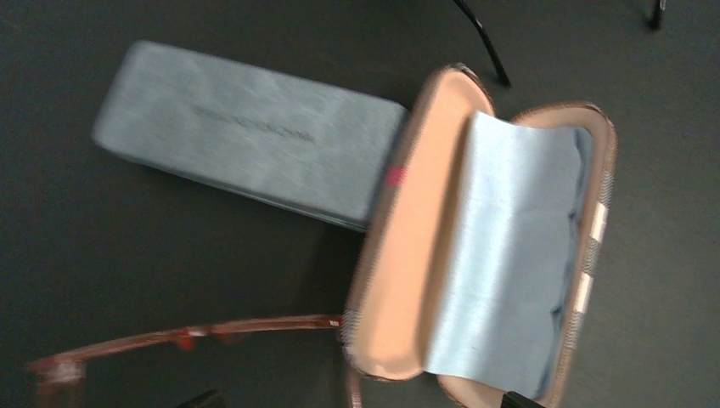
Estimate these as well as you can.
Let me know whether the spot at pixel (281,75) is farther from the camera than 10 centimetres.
Yes.
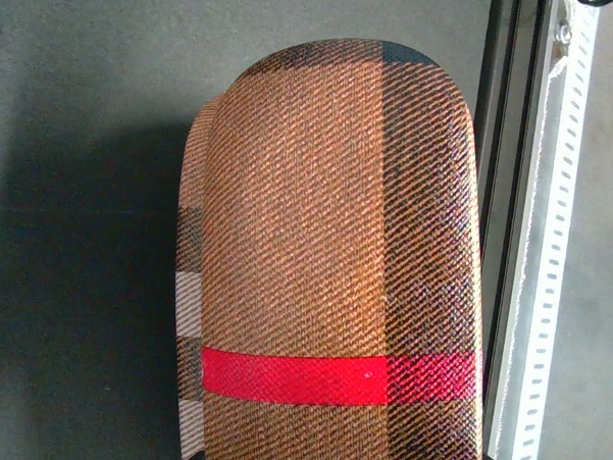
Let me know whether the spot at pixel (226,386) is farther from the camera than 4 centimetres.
Yes.
